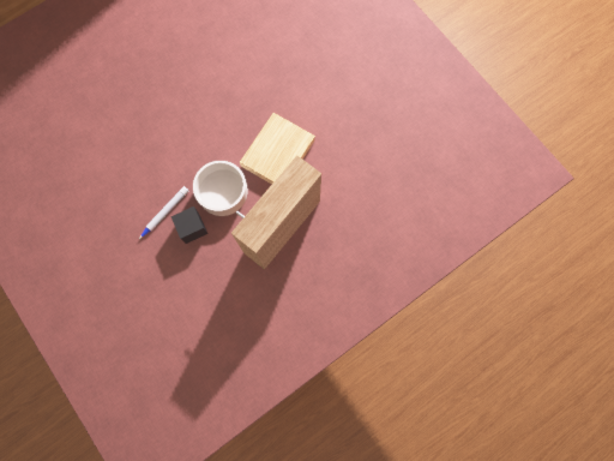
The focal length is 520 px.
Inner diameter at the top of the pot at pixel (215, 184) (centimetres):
10.0
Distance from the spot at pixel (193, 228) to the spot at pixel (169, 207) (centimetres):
9.2
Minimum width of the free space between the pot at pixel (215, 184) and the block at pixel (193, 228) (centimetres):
1.4
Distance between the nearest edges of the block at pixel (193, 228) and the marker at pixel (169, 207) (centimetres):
2.7
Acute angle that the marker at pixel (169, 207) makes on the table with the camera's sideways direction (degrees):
50
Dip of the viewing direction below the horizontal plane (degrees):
76
